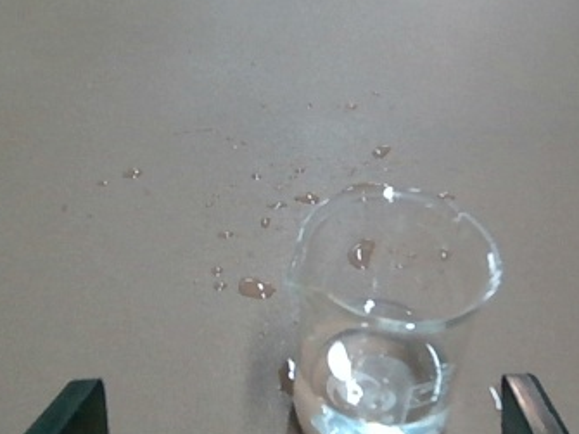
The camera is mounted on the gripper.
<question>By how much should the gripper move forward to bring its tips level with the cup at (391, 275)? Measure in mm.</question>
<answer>82 millimeters</answer>
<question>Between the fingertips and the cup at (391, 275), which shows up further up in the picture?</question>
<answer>the cup at (391, 275)</answer>
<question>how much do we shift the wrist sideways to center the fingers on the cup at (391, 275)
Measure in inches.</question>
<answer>right: 1.0 inches</answer>
